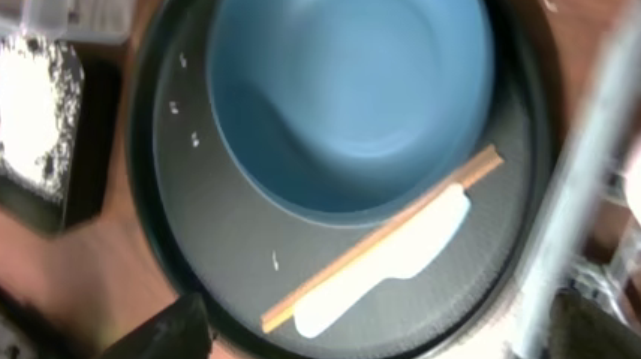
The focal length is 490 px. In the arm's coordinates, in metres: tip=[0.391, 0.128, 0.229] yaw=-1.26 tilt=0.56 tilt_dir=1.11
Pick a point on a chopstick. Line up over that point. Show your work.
Chopstick: pixel (484, 163)
Going straight down, the gripper lands at: (526, 197)
Offset right in the picture ≈ -0.029 m
Offset up in the picture ≈ 0.019 m
Picture right, in the arm's axes = (cos(yaw), sin(yaw)) = (cos(-1.26), sin(-1.26)) = (0.306, -0.952)
Picture up, in the arm's axes = (-sin(yaw), cos(yaw)) = (0.952, 0.306)
Move = offset right · picture right + offset up · picture up = -0.029 · (0.306, -0.952) + 0.019 · (0.952, 0.306) = (0.009, 0.033) m
Goal = tip + move = (0.391, 0.128) + (0.009, 0.033) = (0.400, 0.161) m
Length of the move = √(0.009² + 0.033²) = 0.034 m
Lined up before the move (within 0.02 m)? 0.034 ≥ 0.02, so no
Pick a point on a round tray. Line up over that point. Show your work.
Round tray: pixel (237, 252)
Going straight down, the gripper lands at: (526, 197)
Offset right in the picture ≈ -0.237 m
Offset up in the picture ≈ -0.064 m
Picture right, in the arm's axes = (cos(yaw), sin(yaw)) = (cos(-1.26), sin(-1.26)) = (0.306, -0.952)
Picture up, in the arm's axes = (-sin(yaw), cos(yaw)) = (0.952, 0.306)
Move = offset right · picture right + offset up · picture up = -0.237 · (0.306, -0.952) + (-0.064) · (0.952, 0.306) = (-0.133, 0.206) m
Goal = tip + move = (0.391, 0.128) + (-0.133, 0.206) = (0.258, 0.334) m
Length of the move = √((-0.133)² + 0.206²) = 0.245 m
Lined up before the move (within 0.02 m)? 0.245 ≥ 0.02, so no
